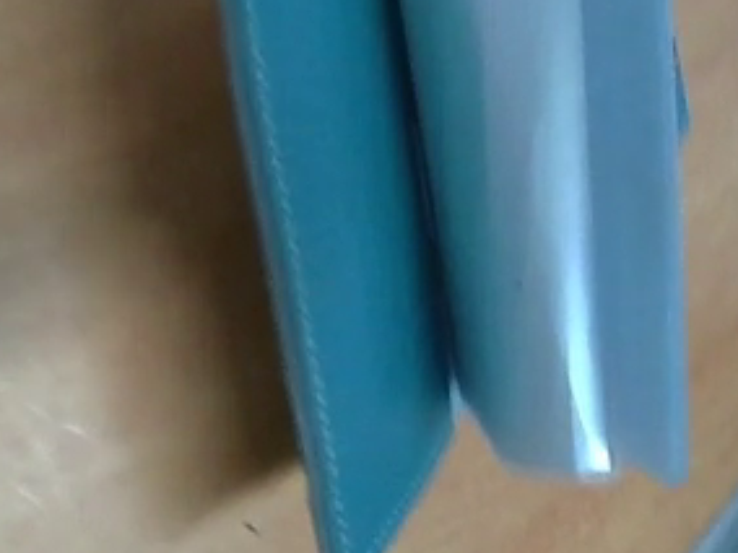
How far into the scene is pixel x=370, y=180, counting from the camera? Depth: 159 mm.
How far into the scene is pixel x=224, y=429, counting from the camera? Depth: 172 mm.
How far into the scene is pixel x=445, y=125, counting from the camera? Depth: 165 mm.
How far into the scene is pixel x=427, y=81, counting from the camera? Depth: 165 mm.
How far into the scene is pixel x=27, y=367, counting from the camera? Depth: 143 mm.
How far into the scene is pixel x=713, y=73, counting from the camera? Depth: 302 mm.
